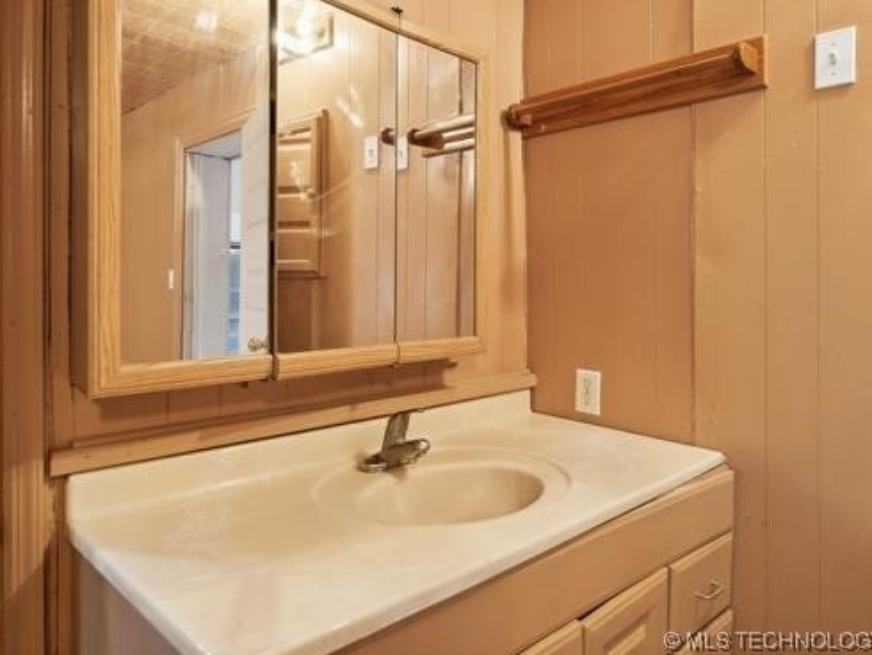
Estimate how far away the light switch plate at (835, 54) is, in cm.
110.5
